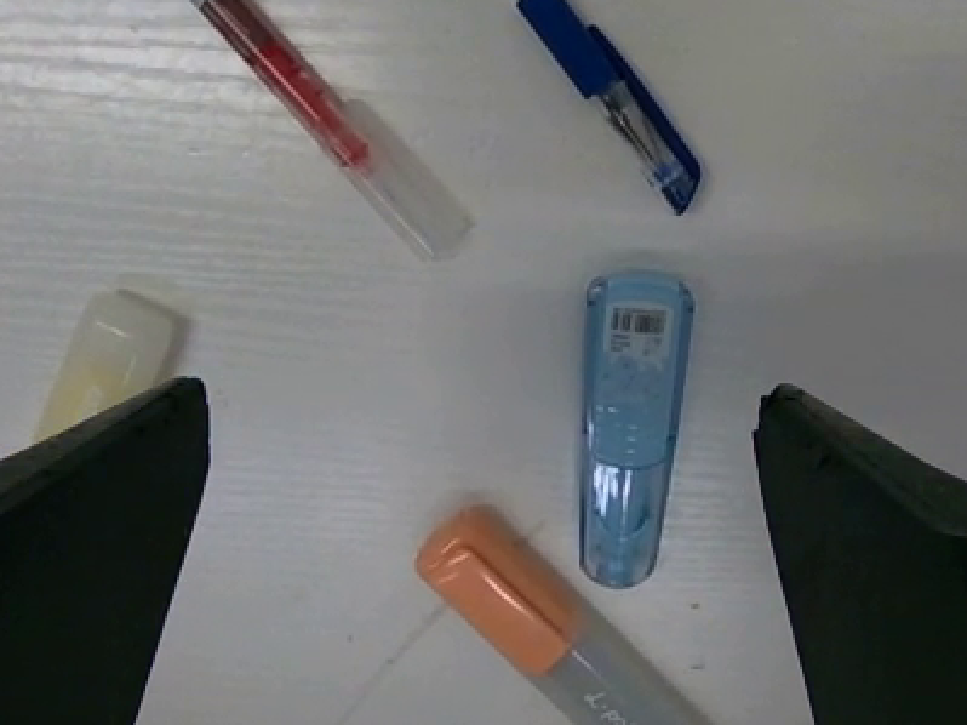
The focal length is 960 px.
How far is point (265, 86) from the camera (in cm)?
24.1
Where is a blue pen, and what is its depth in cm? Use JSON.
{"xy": [599, 71], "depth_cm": 23.0}
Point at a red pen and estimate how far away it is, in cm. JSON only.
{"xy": [388, 178], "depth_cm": 24.4}
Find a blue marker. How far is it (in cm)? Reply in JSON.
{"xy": [636, 311], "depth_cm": 23.5}
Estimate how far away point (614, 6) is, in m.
0.234
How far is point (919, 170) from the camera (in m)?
0.238
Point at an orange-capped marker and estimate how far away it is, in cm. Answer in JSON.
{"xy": [485, 573], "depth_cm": 24.7}
